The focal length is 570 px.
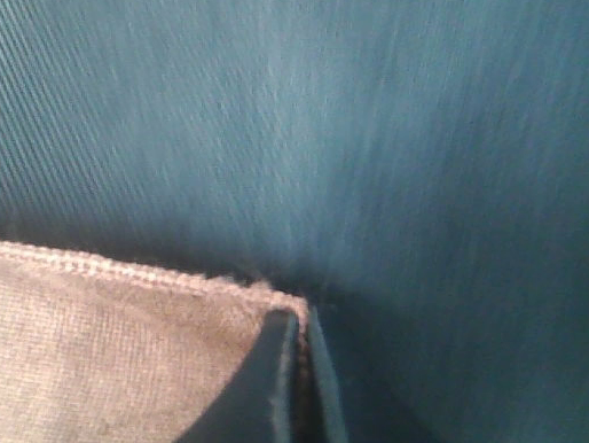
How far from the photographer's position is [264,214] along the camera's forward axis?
127mm

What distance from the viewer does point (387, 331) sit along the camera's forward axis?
0.13 meters

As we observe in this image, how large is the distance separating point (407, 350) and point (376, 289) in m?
0.01

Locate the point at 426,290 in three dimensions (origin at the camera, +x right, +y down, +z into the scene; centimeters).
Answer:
(2.9, 1.5, 12.7)

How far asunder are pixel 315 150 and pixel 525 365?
0.07 meters

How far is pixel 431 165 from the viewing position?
12.7cm

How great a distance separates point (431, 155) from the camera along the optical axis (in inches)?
5.00

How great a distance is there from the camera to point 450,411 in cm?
12.5

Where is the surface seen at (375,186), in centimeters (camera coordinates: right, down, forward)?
(1.8, -0.8, 12.6)

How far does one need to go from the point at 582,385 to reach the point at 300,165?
0.253 ft

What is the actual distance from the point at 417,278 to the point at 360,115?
0.125 ft

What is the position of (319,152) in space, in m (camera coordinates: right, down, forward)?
(0.005, -0.015, 0.126)

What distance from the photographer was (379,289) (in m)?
0.13

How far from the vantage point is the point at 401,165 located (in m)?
0.13

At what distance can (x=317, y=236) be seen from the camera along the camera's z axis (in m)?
0.13

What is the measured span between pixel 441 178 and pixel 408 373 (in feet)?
0.14

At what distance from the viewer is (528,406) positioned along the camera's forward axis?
126 millimetres
